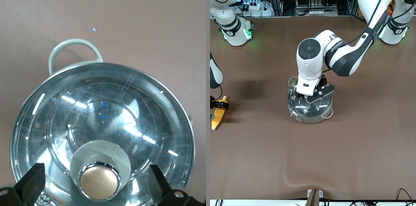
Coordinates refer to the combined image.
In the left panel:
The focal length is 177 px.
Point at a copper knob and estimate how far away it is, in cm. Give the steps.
Pixel: (100, 179)
Opposite edges: (80, 186), (118, 179)
Size in the image = sqrt((118 - 80)^2 + (186 - 179)^2) = 39 px
Actual size: about 3.9 cm
Distance = focal length * actual size / size in the image = 177 * 3.9 / 39 = 17.7 cm
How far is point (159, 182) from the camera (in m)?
0.12
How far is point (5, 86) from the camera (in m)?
0.35
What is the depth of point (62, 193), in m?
0.25
